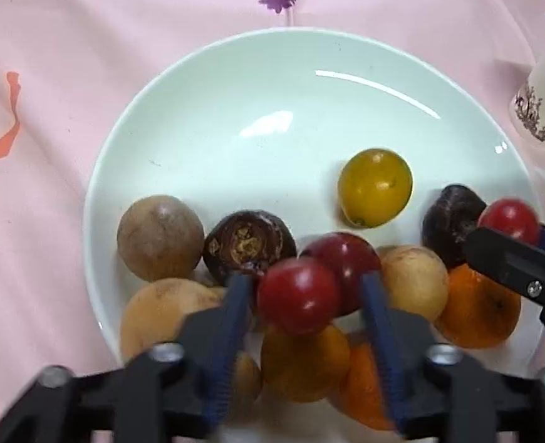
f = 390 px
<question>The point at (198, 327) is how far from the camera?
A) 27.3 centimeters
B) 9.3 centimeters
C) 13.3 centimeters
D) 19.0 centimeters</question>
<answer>B</answer>
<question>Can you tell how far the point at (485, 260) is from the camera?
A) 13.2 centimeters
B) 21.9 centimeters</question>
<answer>A</answer>
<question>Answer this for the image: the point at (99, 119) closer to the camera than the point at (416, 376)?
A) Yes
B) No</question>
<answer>B</answer>
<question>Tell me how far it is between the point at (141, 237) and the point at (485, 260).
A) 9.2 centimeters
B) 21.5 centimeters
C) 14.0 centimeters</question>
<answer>C</answer>
